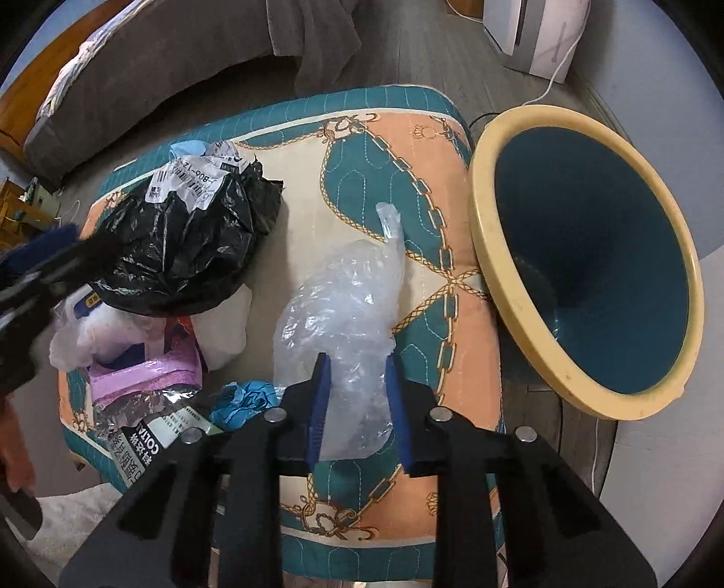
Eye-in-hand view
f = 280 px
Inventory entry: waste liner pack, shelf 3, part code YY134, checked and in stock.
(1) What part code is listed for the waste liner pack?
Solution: The part code listed for the waste liner pack is YY134.
(2) Ranking the bin @ 584,253 and the spot at pixel 225,410 by distance from the camera, which comes out farther?
Solution: The bin @ 584,253 is farther.
(3) From this vantage point, how far off is the patterned cushion @ 371,149?
Solution: About 19.8 centimeters.
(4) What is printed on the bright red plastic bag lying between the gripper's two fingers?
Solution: That bag is clear, not red
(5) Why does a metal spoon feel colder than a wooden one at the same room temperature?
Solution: Metal conducts heat away from your hand faster than wood does.
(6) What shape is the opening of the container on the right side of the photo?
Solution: Round, appearing oval
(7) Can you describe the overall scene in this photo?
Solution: A gripper reaches over a patterned, padded surface strewn with crumpled plastic bags and packaging. An open container stands to the right on a wood-look floor. What looks like a bed with a grey cover is in the background.
